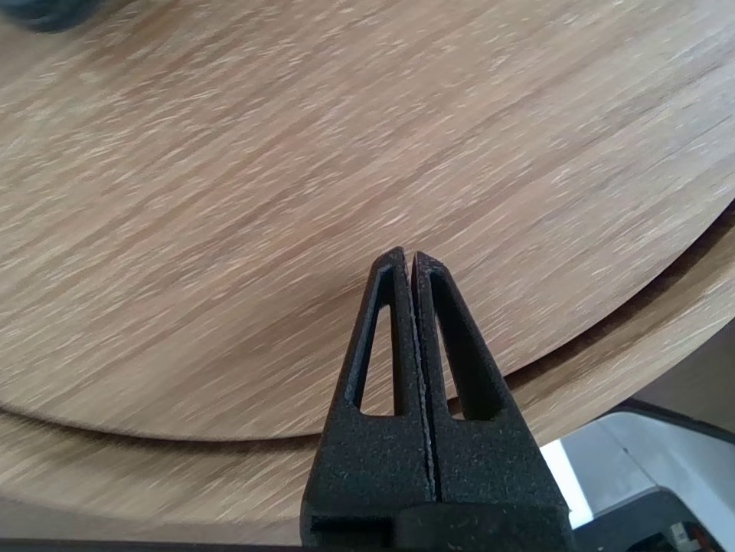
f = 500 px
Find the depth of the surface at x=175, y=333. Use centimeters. 14.7
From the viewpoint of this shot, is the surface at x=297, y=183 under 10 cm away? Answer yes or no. no
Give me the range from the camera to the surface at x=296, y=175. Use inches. 5.5
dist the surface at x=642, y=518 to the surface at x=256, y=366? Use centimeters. 55.1
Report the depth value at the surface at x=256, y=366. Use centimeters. 15.1
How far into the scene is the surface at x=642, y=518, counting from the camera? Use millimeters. 526
